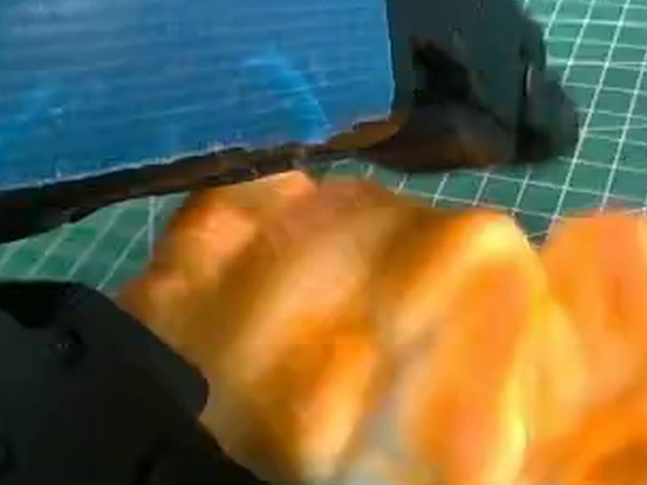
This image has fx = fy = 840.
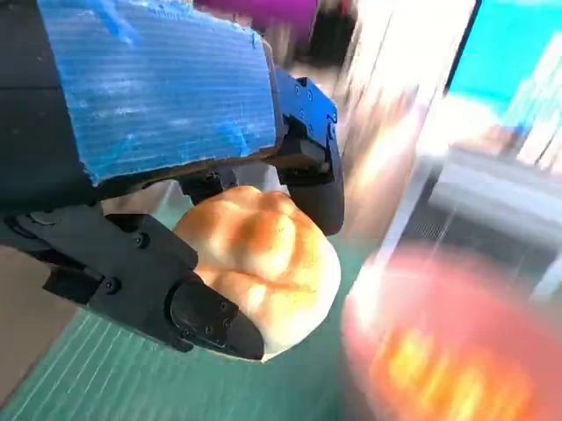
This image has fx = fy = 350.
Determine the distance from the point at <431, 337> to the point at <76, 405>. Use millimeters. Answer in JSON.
{"answer_mm": 277}

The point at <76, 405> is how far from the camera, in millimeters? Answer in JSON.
{"answer_mm": 219}

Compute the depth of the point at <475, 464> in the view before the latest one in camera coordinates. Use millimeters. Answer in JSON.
{"answer_mm": 112}

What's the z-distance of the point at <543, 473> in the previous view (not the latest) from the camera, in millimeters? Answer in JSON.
{"answer_mm": 114}

